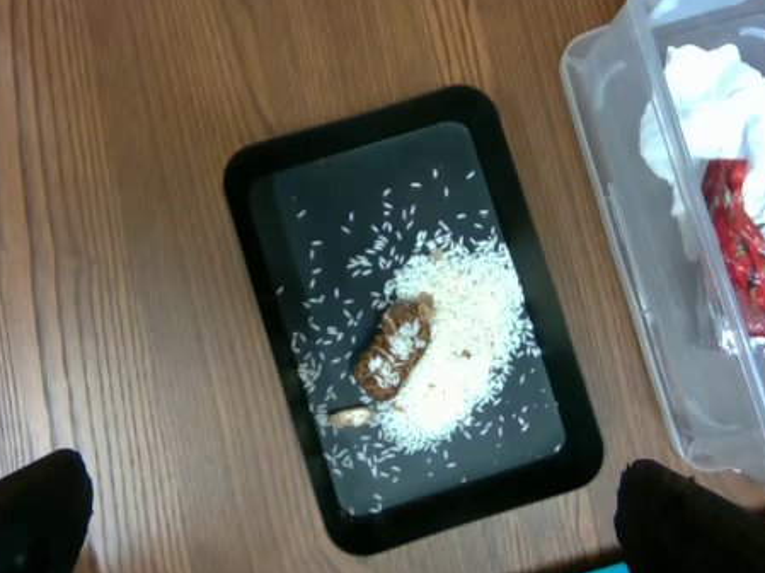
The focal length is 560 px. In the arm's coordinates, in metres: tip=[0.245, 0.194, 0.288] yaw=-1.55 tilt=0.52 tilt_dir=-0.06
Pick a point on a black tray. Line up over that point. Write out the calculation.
Black tray: at (307, 179)
Spot straight below the gripper: (335, 361)
Offset right in the image ~ -0.021 m
Offset up in the image ~ 0.128 m
Image right, in the arm's axes = (cos(yaw), sin(yaw)) = (cos(-1.55), sin(-1.55)) = (0.021, -1.000)
Image up, in the arm's axes = (-sin(yaw), cos(yaw)) = (1.000, 0.021)
Move = offset right * image right + offset up * image up = -0.021 * (0.021, -1.000) + 0.128 * (1.000, 0.021) = (0.128, 0.024) m
New position = tip + move = (0.245, 0.194) + (0.128, 0.024) = (0.373, 0.218) m
Length of the move = sqrt(0.128**2 + 0.024**2) = 0.130 m
Lined up already (within 0.02 m)? 0.130 >= 0.02, so no
